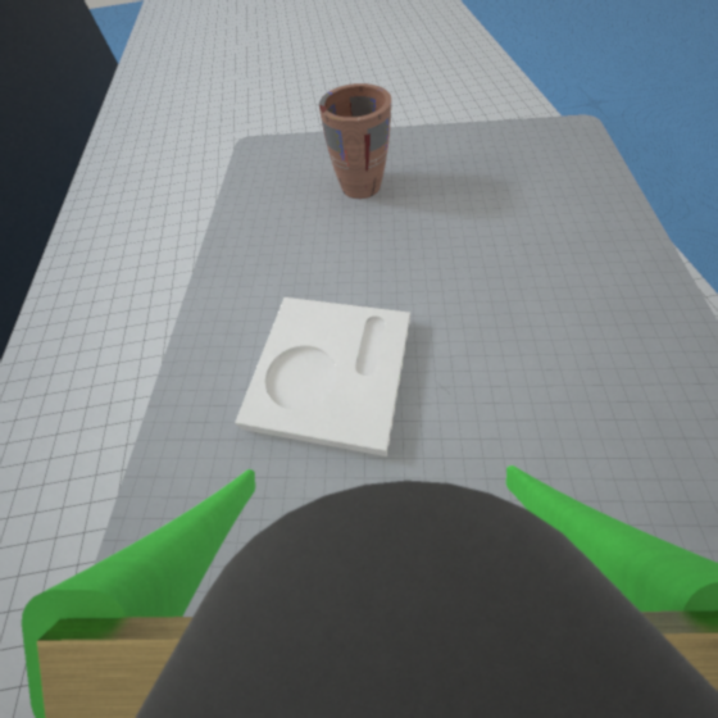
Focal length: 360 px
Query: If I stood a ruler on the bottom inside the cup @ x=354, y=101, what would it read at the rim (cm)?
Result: 7.5
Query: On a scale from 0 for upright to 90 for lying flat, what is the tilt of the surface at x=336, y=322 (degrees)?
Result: 90
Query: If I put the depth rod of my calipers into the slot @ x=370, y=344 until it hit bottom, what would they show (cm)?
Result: 0.4
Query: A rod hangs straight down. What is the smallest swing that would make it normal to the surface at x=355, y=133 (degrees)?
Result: 88
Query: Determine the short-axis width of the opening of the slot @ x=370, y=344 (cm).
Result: 1.4
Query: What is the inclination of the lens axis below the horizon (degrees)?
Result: 60
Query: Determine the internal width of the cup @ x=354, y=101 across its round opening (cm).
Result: 5.0
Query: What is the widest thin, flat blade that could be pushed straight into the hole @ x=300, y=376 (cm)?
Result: 4.9
